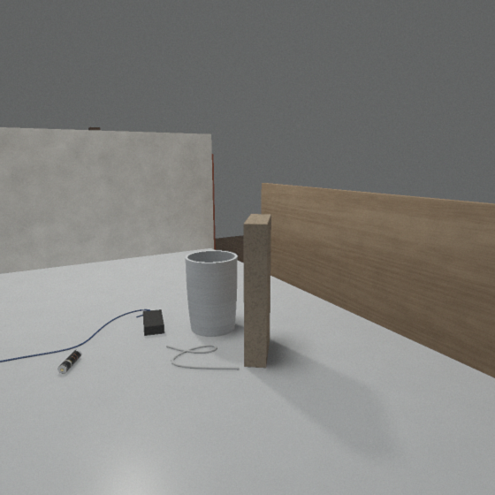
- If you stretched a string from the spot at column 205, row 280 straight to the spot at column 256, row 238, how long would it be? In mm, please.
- 165 mm
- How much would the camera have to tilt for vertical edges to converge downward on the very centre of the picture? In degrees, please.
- 77 deg
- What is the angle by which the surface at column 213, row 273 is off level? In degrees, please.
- 90 deg
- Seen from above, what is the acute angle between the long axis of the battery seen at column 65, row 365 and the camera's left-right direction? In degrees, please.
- 88 deg
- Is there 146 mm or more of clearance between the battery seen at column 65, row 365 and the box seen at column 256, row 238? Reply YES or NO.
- YES
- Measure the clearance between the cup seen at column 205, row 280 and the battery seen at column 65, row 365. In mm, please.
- 191 mm
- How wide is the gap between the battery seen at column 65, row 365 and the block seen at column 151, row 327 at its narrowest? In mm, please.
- 113 mm
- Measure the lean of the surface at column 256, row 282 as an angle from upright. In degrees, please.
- 0 deg
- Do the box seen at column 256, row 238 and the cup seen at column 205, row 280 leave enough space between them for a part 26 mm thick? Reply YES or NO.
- YES
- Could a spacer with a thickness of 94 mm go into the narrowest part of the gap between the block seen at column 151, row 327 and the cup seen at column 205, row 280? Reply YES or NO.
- NO
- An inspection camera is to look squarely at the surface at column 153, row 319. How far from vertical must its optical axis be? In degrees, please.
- 0 deg
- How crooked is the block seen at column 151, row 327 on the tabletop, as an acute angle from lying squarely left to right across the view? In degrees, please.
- 74 deg
